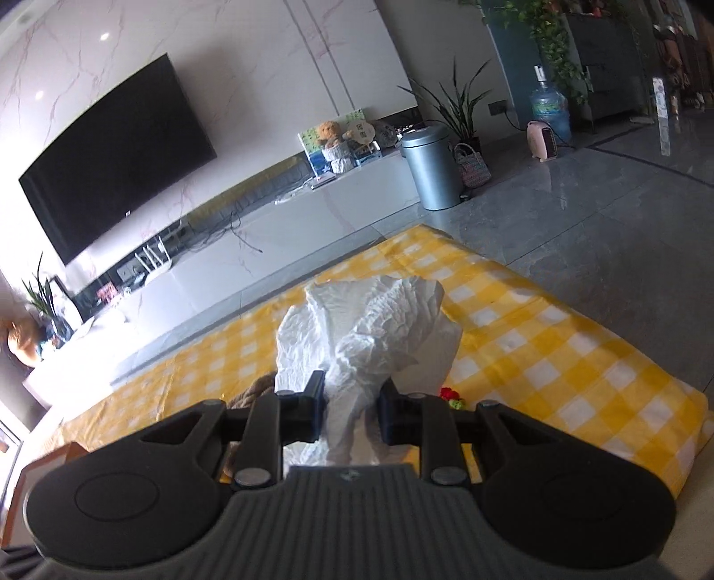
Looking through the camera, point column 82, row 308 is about 5.5 ft away.
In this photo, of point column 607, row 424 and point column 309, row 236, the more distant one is point column 309, row 236.
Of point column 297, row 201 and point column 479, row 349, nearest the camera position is point column 479, row 349.
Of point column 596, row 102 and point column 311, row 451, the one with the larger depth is point column 596, row 102.
